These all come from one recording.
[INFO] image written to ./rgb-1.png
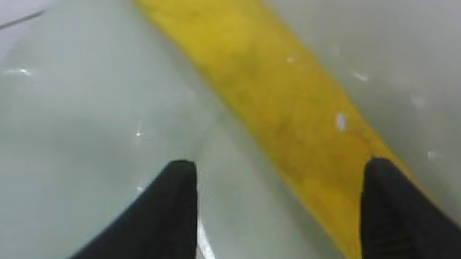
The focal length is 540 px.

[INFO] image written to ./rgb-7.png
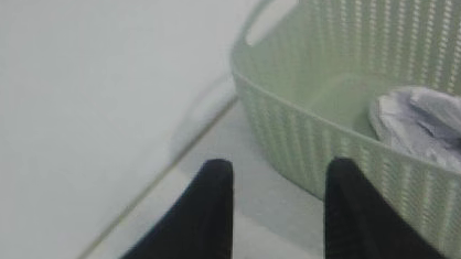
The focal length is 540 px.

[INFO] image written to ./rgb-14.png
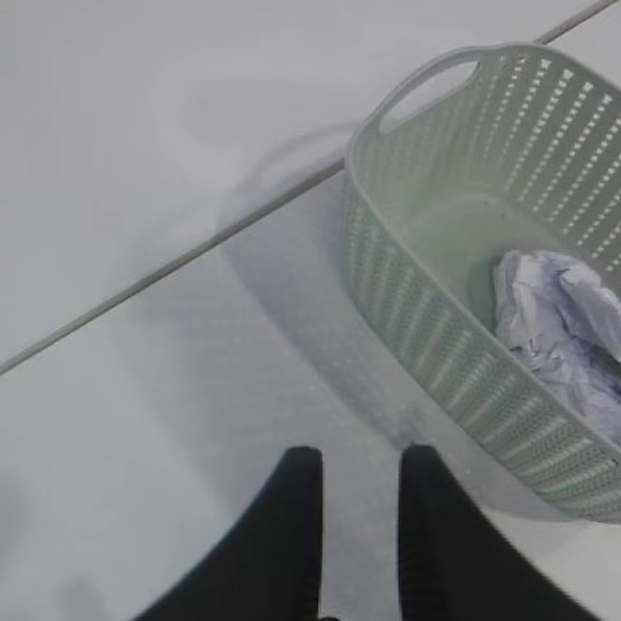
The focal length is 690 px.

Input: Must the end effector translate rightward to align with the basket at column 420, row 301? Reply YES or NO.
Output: YES
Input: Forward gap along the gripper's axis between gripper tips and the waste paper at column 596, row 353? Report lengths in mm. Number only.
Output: 214
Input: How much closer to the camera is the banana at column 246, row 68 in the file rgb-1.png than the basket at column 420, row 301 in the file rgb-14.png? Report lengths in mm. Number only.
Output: 78
